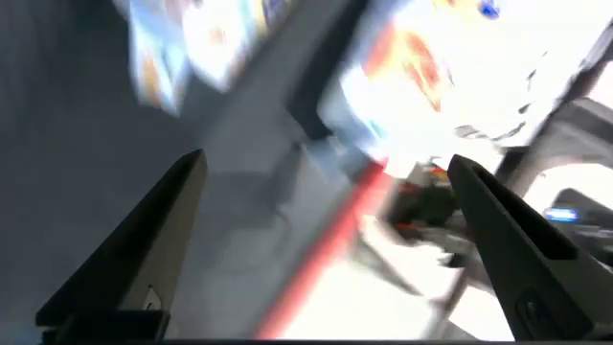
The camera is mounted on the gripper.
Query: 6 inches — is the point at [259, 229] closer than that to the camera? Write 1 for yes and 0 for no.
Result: 0
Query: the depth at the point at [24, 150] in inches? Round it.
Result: 11 inches
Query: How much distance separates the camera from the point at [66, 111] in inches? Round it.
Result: 11 inches
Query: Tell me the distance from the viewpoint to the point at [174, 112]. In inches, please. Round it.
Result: 11 inches
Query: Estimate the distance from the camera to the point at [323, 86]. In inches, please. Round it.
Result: 11 inches
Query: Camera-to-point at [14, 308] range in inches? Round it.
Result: 11 inches
